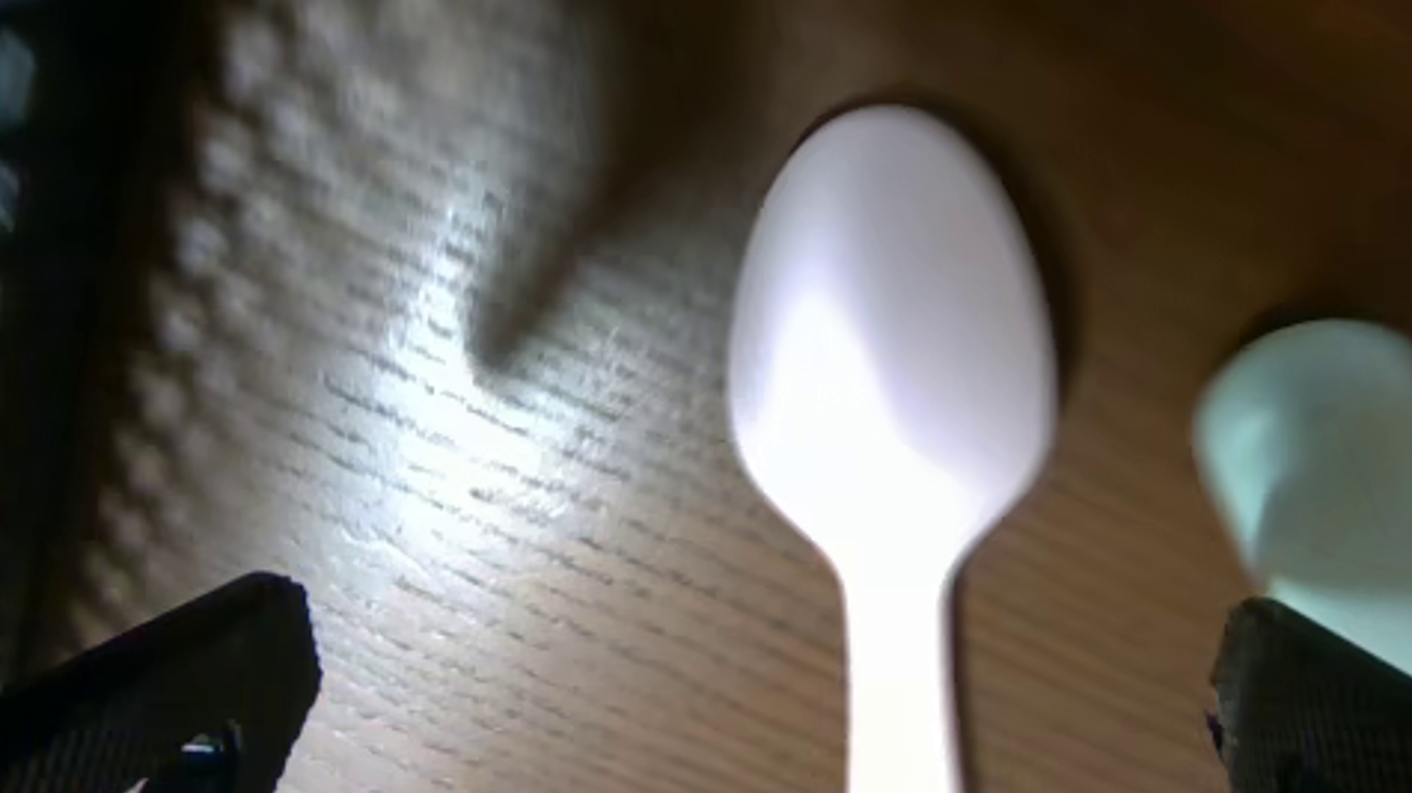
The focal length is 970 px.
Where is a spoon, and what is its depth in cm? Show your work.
Location: (893, 343)
Edge pixels: (750, 478), (1032, 478)
Size in pixels = 1032 - 750 = 282 px
Actual size ≈ 3.1 cm
Depth = focal length · actual size / size in pixels = 970 · 3.1 / 282 = 10.7 cm
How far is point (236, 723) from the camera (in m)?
0.084
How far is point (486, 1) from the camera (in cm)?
9.5
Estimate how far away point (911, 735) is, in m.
0.133
